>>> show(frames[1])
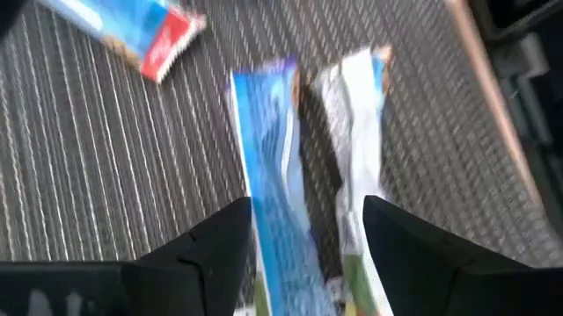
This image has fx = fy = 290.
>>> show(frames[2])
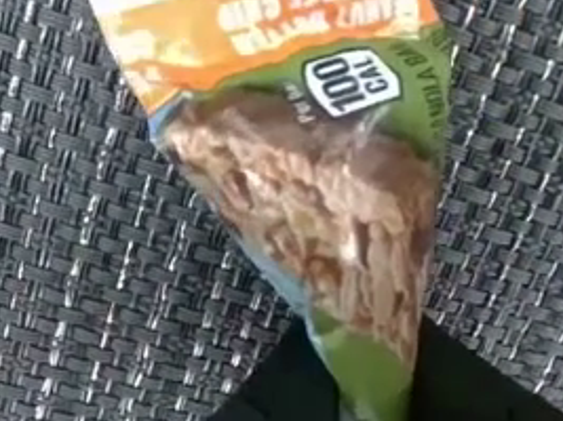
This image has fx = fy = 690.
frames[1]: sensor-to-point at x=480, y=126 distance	6.3 inches
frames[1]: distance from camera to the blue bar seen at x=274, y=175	4.5 inches
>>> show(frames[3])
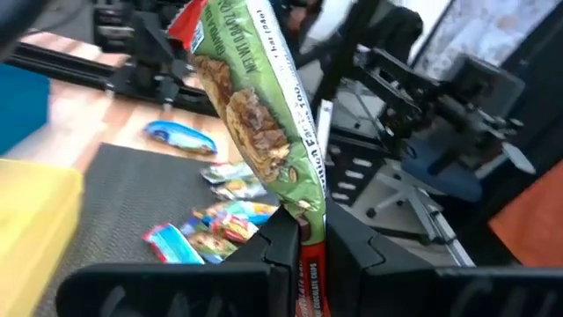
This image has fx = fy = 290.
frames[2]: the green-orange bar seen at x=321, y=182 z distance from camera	3.4 inches
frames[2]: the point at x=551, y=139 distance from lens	4.1 inches
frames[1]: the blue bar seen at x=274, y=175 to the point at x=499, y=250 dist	5.1 inches
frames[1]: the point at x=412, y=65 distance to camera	6.4 inches
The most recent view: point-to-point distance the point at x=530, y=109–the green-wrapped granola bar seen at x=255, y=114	83.7 inches
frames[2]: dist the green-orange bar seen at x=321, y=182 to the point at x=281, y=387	1.0 inches
